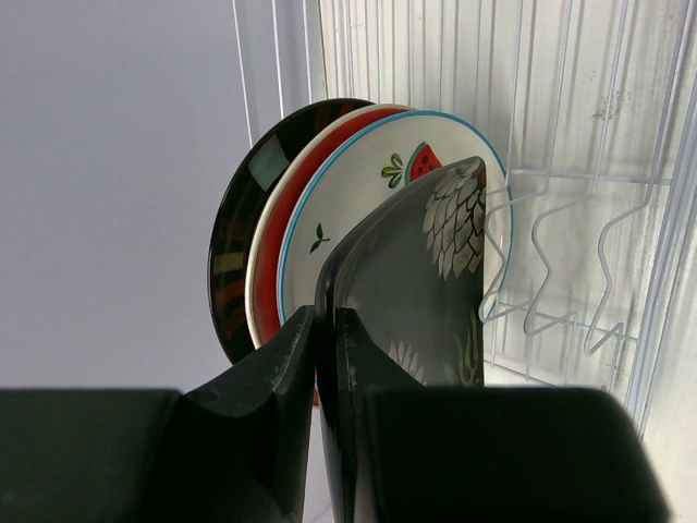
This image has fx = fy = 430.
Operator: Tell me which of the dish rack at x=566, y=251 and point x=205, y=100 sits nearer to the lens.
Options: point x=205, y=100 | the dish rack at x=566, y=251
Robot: the dish rack at x=566, y=251
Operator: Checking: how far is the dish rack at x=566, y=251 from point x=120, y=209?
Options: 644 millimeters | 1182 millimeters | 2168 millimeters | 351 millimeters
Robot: 351 millimeters
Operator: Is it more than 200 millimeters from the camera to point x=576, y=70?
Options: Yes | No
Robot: Yes
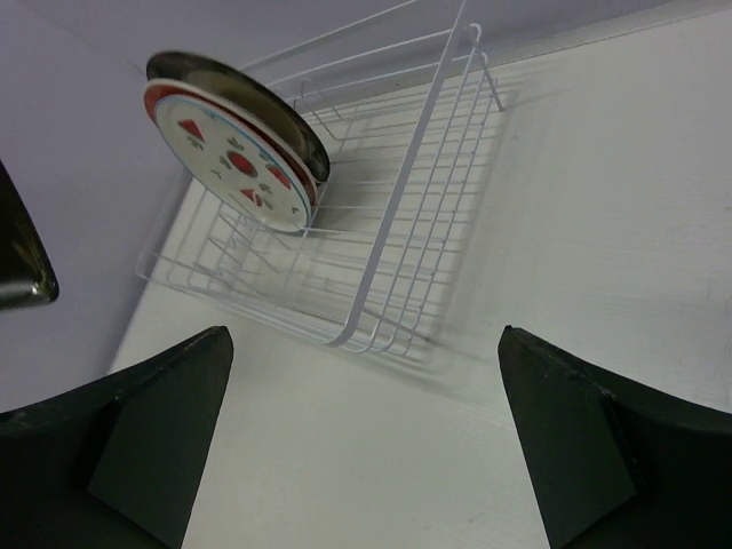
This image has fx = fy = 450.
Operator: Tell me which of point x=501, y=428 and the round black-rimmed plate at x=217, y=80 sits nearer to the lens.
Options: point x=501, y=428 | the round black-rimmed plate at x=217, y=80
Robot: point x=501, y=428
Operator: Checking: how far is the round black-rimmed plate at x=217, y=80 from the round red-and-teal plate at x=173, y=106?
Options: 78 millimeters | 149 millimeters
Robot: 78 millimeters
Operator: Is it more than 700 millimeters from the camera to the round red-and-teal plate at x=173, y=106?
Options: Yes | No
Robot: No
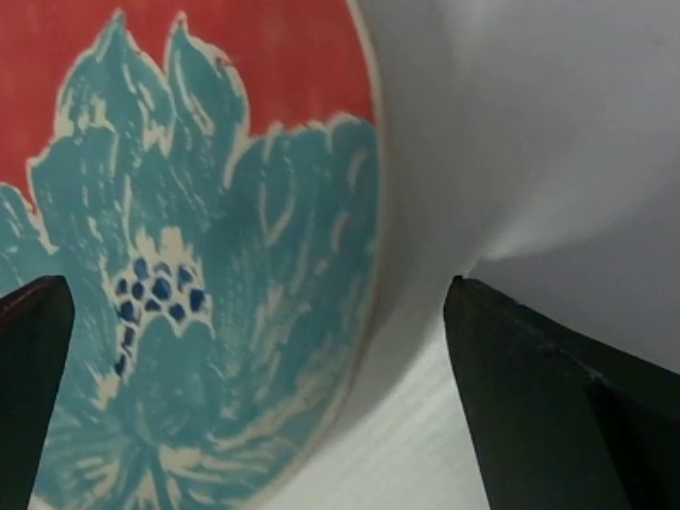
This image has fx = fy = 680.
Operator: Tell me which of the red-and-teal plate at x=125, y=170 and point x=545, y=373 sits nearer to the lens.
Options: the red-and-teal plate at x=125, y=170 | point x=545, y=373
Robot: point x=545, y=373
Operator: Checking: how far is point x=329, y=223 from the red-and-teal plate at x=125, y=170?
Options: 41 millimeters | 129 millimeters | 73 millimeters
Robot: 73 millimeters
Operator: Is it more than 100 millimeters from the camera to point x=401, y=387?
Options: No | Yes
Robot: Yes
